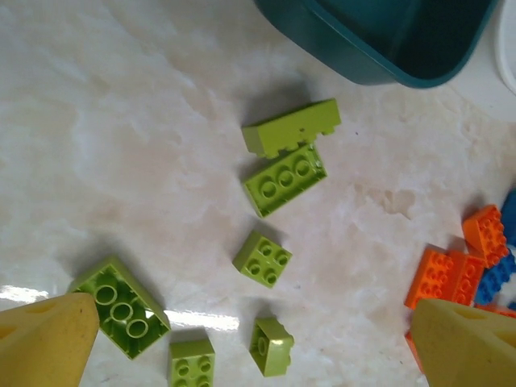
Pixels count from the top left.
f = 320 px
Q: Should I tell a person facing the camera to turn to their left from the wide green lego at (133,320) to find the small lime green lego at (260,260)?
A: Yes
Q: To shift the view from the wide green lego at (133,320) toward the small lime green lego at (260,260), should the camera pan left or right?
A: Right
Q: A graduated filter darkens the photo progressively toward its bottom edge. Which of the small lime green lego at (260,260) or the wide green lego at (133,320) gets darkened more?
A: The wide green lego
